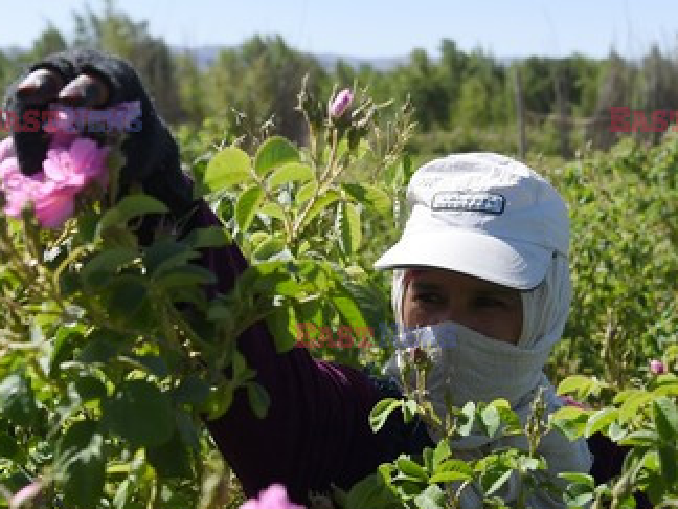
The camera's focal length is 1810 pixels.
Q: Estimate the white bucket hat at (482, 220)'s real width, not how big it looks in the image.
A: Best guess: 0.6ft.
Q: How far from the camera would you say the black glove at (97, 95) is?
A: Roughly 5.8ft.
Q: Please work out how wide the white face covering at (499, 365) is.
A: Roughly 1.0ft.
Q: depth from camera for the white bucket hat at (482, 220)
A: It's 8.0ft away.
